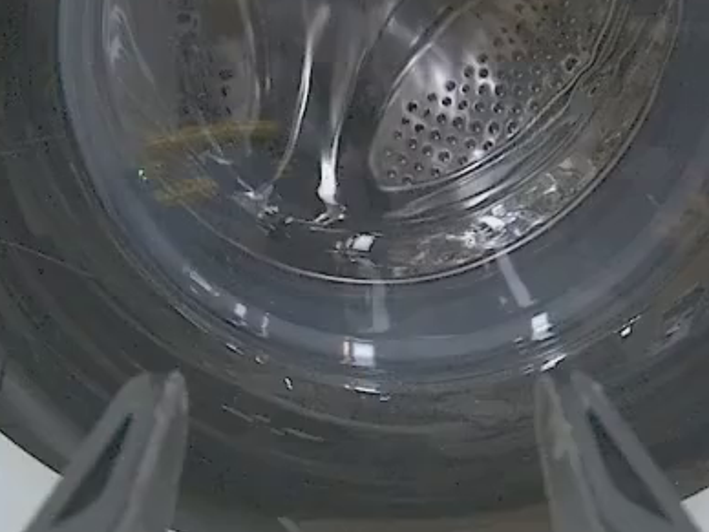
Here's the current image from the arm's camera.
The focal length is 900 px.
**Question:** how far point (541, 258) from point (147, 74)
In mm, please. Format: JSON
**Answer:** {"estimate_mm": 216}

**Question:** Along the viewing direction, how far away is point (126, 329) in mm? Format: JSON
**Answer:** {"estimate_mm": 423}

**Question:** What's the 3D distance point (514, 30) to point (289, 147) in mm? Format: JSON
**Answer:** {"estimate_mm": 120}

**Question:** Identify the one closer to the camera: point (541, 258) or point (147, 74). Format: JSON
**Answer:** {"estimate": "point (147, 74)"}

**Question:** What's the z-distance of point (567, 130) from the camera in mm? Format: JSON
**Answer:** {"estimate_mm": 452}

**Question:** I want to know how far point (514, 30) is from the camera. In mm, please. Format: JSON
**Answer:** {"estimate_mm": 429}

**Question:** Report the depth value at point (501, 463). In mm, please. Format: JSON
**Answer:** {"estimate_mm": 451}

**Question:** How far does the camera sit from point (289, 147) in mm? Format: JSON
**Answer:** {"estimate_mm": 443}

